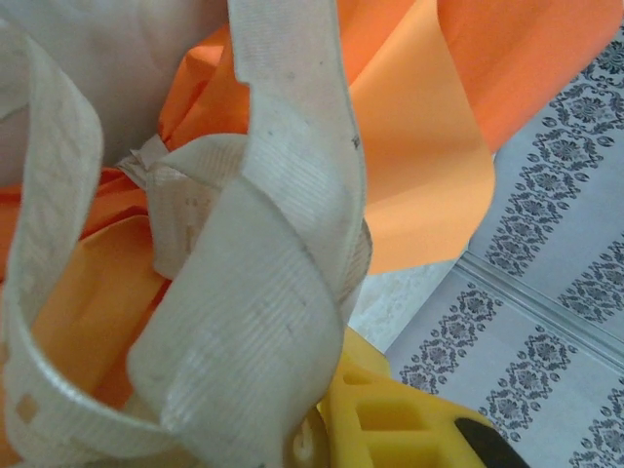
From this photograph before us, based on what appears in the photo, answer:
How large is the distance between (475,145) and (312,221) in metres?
0.080

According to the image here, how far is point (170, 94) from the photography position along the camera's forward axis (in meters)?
0.111

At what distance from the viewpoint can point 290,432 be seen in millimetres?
61

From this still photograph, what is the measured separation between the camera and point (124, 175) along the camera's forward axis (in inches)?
3.92

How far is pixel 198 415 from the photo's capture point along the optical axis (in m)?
0.051

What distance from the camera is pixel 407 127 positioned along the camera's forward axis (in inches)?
4.83

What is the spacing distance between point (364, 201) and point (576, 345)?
0.752 metres

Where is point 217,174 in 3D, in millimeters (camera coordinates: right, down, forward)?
(-19, -13, 82)

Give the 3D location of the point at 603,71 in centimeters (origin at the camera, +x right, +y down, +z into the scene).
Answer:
(26.8, -14.9, 34.2)

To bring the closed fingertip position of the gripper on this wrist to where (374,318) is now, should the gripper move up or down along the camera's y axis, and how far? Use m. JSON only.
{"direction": "down", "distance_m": 0.067}

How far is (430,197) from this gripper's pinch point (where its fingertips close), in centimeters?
6.5

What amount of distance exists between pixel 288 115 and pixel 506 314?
2.439 feet

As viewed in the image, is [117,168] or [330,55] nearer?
[330,55]

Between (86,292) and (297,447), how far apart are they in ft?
0.179

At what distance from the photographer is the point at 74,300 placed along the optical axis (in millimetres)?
80

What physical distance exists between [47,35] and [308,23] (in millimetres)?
64

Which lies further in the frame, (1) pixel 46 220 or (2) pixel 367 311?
(2) pixel 367 311

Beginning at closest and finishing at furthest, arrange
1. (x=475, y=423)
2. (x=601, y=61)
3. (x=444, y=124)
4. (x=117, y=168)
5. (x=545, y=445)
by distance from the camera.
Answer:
(x=475, y=423) < (x=117, y=168) < (x=444, y=124) < (x=601, y=61) < (x=545, y=445)

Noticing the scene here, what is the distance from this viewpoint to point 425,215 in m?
0.122

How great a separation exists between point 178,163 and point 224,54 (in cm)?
3.4

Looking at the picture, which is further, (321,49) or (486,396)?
(486,396)

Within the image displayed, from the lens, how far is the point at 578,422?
0.596 meters

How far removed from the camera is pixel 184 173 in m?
0.084

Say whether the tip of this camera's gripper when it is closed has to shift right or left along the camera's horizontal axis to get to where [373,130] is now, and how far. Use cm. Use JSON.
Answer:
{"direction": "right", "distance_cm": 2.1}

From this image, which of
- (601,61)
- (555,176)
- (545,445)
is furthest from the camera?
(545,445)

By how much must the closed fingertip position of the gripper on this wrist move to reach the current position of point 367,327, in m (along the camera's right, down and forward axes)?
(0.076, 0.077, 0.382)

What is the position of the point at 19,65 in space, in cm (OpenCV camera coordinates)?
(-6.4, -3.8, 8.5)
